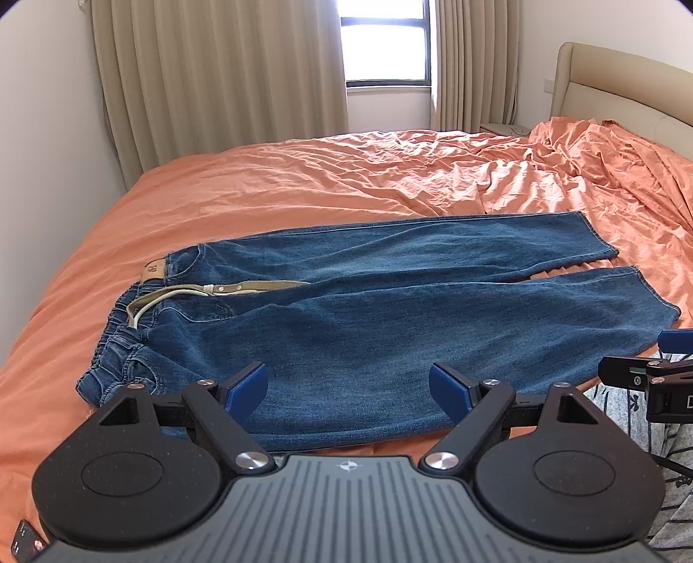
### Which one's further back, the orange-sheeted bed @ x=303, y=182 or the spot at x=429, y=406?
The orange-sheeted bed @ x=303, y=182 is farther.

